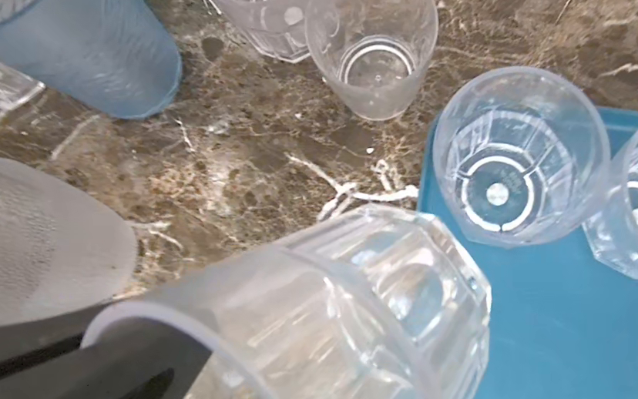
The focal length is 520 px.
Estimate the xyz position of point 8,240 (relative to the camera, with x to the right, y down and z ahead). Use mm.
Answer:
(-145, 18, 270)

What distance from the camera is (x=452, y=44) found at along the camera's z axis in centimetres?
35.1

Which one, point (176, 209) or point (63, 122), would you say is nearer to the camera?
point (176, 209)

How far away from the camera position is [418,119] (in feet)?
1.134

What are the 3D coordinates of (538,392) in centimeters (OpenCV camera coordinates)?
(13.4, 10.8, 30.1)

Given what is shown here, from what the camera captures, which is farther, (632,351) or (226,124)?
(226,124)

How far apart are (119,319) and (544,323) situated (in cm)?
26.1

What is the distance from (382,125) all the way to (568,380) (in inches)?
7.47

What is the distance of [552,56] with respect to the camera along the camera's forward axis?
338 millimetres

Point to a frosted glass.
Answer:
(10, 240)

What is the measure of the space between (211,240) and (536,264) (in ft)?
0.693

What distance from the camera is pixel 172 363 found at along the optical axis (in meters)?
0.136

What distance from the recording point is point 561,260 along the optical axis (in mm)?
311

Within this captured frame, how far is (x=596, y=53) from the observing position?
0.333 m

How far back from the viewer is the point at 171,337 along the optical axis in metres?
0.133

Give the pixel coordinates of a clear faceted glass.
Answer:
(356, 315)

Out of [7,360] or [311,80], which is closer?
[7,360]

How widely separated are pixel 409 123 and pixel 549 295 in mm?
137

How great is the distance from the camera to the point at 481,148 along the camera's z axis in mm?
325
